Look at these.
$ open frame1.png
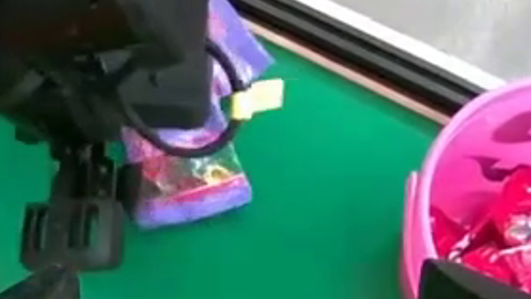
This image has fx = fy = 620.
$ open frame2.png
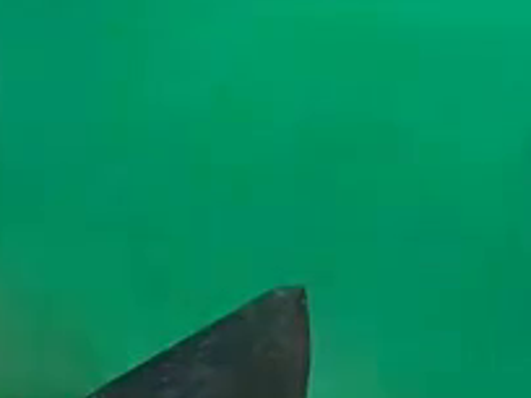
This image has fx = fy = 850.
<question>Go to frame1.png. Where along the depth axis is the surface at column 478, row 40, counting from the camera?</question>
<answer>148.0 centimeters</answer>
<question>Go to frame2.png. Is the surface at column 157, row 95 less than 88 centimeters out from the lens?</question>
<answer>Yes</answer>
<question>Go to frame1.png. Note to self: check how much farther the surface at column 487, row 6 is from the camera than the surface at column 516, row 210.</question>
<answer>116.4 centimeters</answer>
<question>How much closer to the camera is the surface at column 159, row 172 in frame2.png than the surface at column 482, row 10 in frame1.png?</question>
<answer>111.4 centimeters</answer>
